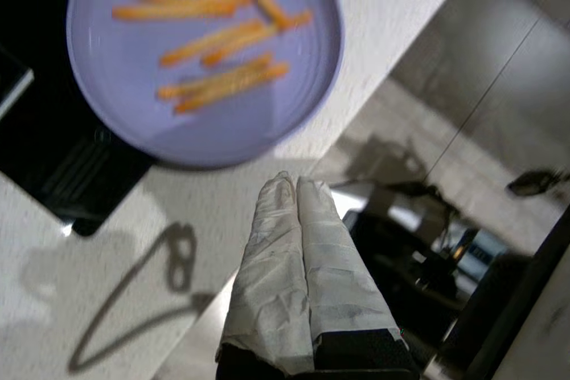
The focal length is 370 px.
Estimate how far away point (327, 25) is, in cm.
29.1
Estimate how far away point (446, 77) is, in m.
1.104
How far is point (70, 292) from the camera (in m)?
0.276
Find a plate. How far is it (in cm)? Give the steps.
Position in the image: (221, 135)
Edges: (77, 83), (332, 83)
Size in pixels = 332 - 77 = 255 px
True size ~ 18.9 cm
Depth = focal length * true size / size in pixels = 370 * 18.9 / 255 = 27.4 cm
